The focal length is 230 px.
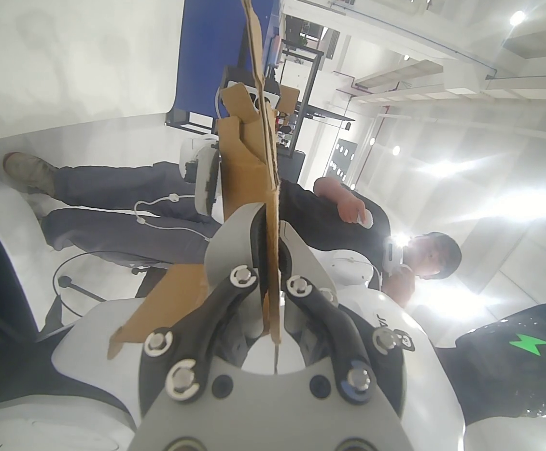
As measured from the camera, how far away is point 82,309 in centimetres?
134.0

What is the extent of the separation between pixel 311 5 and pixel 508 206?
23.246 feet

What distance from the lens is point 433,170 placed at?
24.307ft

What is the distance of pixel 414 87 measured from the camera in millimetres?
7938

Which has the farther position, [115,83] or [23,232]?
[23,232]

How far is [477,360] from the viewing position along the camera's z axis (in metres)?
0.369

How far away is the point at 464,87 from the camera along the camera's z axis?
6.112 meters

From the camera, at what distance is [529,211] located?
526.8 cm

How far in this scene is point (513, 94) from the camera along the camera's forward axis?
218.44 inches

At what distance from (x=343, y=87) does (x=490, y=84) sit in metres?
4.722

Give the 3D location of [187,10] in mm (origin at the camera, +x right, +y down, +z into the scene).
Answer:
(-239, -597, 610)

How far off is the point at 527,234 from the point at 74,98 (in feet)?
27.849

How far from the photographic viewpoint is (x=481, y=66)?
5.902m

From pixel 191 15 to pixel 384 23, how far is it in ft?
23.943

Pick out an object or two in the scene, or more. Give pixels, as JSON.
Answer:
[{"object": "cardboard carton", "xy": [246, 165]}]

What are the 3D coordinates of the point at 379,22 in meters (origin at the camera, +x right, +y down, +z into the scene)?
(2.679, -5.100, 5.491)

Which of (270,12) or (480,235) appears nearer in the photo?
(270,12)

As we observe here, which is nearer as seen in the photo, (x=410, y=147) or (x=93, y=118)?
(x=93, y=118)
